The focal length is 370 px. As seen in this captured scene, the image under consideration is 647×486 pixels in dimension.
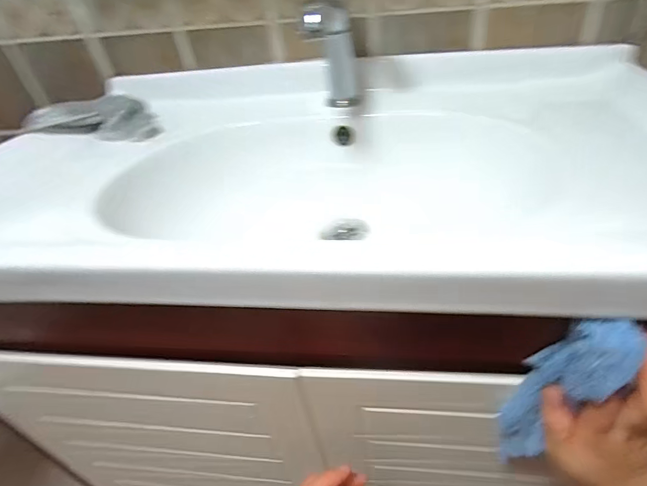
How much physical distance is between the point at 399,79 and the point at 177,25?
36.7 centimetres

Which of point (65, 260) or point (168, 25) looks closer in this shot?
point (65, 260)

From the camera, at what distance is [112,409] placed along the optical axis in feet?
1.826

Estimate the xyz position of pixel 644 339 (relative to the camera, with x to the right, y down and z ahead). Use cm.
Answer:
(18.1, 5.4, 18.8)

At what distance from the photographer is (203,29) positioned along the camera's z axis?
1.970 feet

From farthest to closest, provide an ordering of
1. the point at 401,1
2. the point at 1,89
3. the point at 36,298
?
the point at 1,89
the point at 401,1
the point at 36,298

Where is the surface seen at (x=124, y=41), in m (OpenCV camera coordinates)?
(-0.324, -0.336, 0.668)

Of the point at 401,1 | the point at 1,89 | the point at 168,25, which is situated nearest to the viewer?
the point at 401,1

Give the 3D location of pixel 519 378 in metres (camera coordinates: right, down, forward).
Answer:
(0.149, 0.101, 0.262)

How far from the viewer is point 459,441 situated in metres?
0.432

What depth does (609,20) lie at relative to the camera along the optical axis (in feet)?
1.550

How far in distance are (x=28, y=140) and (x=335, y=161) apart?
37.4 centimetres

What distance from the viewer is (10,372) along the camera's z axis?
459 millimetres

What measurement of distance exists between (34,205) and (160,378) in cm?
30.4

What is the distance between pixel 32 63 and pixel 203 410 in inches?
26.47

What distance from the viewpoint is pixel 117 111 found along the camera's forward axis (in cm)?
55.7

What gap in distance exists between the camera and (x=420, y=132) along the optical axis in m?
0.489

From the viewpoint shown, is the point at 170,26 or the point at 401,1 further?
the point at 170,26

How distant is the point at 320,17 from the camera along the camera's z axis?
378mm

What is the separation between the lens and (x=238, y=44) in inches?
24.23

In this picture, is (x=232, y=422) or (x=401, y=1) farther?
(x=232, y=422)

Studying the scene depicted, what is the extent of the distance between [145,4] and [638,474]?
0.797 m

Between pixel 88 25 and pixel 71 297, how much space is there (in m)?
0.444
